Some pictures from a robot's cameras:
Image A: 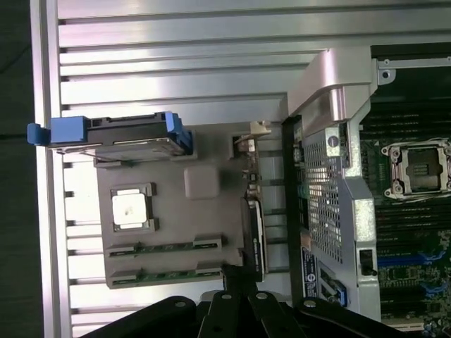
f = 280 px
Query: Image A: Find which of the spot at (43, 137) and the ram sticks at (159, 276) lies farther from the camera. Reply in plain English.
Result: It's the ram sticks at (159, 276).
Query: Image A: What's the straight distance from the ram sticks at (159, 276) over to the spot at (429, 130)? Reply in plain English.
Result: Around 40.5 cm, point to point.
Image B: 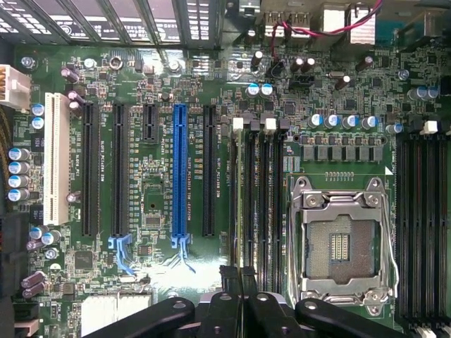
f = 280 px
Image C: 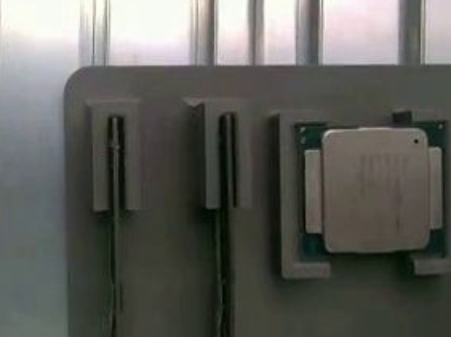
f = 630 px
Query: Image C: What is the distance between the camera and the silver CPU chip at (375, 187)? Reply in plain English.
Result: About 22.7 cm from the camera.
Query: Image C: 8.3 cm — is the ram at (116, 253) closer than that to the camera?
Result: No.
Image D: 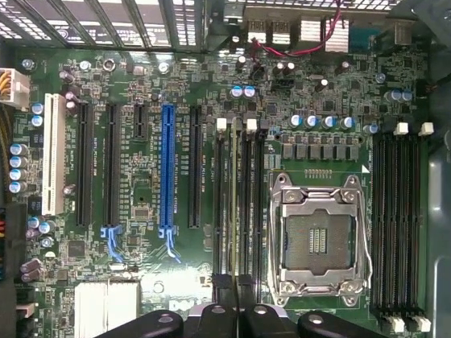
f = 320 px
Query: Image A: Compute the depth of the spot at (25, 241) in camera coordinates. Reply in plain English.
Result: It's 123.2 cm away.
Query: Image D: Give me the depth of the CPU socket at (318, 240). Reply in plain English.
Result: I'd say 24.8 cm.
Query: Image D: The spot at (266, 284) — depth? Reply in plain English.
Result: It's 24.6 cm away.
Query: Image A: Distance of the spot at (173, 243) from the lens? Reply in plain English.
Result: 36.7 cm from the camera.
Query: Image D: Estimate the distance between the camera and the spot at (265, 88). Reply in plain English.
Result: Around 24.8 cm.
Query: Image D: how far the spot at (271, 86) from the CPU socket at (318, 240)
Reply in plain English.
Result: I get 12.6 cm.
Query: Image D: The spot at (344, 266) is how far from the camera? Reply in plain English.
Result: 25.0 cm.
